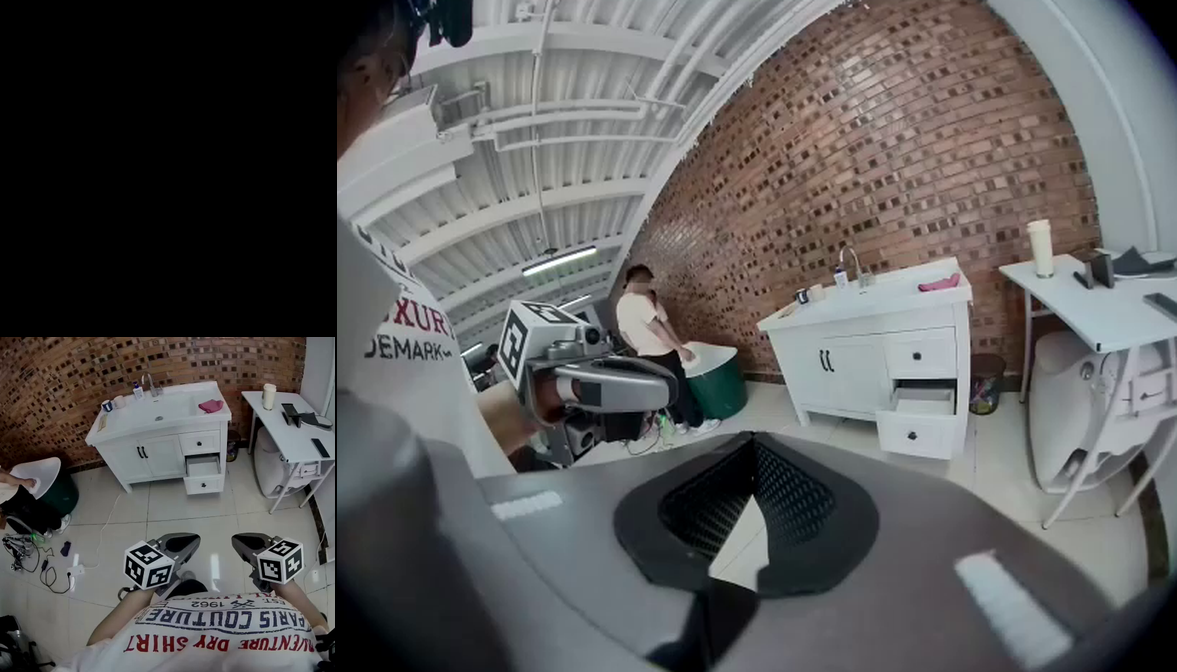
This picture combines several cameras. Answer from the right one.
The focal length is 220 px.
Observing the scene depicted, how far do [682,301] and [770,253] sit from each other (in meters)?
1.961

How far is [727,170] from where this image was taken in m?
1.797

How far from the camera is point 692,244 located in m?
2.596

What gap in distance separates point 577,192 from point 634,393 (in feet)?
12.581

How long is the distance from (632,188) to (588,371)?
3969 millimetres

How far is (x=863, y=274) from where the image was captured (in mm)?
1292

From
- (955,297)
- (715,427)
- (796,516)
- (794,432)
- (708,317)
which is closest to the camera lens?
(796,516)

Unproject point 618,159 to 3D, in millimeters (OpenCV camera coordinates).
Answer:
(-1967, -2445, 2203)

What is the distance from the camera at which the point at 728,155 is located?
171.2cm

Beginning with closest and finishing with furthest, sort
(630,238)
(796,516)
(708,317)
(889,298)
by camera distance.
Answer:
(796,516)
(889,298)
(708,317)
(630,238)

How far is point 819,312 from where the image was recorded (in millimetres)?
1113

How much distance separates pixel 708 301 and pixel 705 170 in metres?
1.597

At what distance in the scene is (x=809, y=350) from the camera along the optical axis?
1279 millimetres

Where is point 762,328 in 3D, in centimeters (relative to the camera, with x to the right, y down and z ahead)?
(3.9, -5.4, 146.5)

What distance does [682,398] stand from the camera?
1.920m

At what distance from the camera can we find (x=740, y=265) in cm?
215.6

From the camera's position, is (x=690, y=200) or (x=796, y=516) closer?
(x=796, y=516)

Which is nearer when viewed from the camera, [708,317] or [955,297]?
[955,297]

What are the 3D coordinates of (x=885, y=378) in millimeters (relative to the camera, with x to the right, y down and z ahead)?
(645, 219, 1000)

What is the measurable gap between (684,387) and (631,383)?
1.916 meters

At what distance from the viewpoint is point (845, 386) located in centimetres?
118.8

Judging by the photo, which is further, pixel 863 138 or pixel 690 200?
pixel 690 200

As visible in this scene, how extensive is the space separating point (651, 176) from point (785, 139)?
8.240 ft
